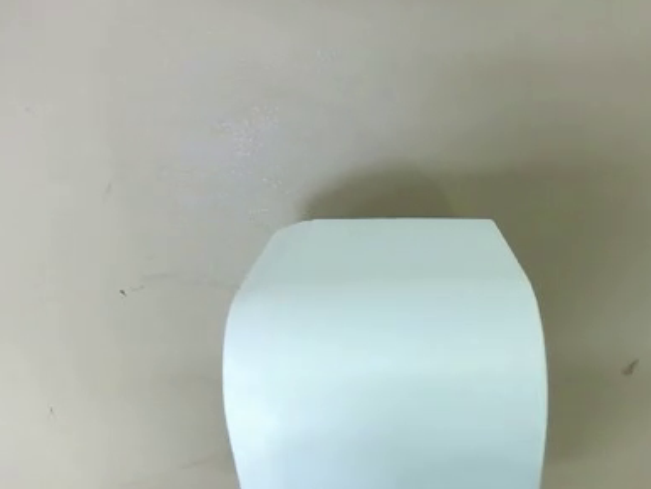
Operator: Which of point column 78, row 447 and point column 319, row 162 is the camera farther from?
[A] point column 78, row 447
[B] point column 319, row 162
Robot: [A] point column 78, row 447
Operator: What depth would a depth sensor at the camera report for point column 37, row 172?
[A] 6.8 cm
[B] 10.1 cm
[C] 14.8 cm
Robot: [C] 14.8 cm
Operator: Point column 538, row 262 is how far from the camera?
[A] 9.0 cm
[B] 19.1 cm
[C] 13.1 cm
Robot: [C] 13.1 cm
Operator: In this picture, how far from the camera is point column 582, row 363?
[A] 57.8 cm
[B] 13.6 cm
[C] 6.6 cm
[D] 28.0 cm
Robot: [B] 13.6 cm
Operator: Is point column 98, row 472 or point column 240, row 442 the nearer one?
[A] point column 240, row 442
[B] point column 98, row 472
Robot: [A] point column 240, row 442
